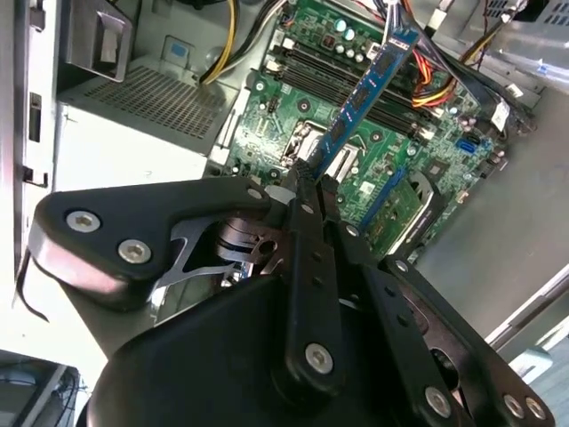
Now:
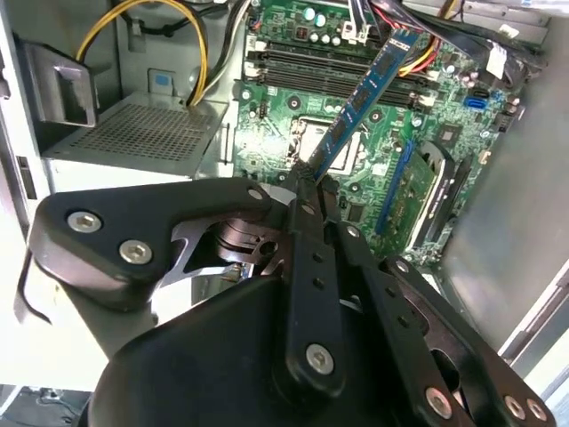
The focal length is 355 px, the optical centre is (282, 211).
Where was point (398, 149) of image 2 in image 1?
[389, 173]
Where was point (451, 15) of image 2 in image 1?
[470, 63]
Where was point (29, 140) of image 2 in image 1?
[50, 80]
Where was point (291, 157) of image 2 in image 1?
[287, 157]
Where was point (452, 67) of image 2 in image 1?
[455, 109]
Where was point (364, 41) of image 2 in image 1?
hidden
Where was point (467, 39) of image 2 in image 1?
[480, 88]
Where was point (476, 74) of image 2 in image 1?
[474, 120]
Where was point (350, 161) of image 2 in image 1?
[343, 173]
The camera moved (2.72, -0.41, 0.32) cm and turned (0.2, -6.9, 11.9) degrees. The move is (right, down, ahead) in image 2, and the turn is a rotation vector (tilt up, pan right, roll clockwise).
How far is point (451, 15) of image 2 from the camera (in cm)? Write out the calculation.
In image 1: (470, 63)
Lens distortion: small
Without the rotation = (470, 63) rotated by (-0.2, 6.9, -11.9) degrees = (490, 12)
Parallax in x = 490 − 451 = 39 px
Pixels from centre = 490 − 282 = 208 px
Depth = (focal length × move right − pixels from centre × move ahead) ÷ parallax = (355 × 2.72 − 208 × 0.32) ÷ 39 = (965.6 − 66.56) ÷ 39 = 899.04 ÷ 39 = 23.1 cm
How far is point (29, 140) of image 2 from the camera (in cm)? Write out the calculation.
In image 1: (50, 80)
Lens distortion: small
Without the rotation = (50, 80) rotated by (-0.2, 6.9, -11.9) degrees = (87, 133)
Parallax in x = 87 − 29 = 58 px
Pixels from centre = 87 − 282 = -195 px
Depth = (focal length × move right − pixels from centre × move ahead) ÷ parallax = (355 × 2.72 − (-195) × 0.32) ÷ 58 = (965.6 − (-62.4)) ÷ 58 = 1028 ÷ 58 = 17.7 cm
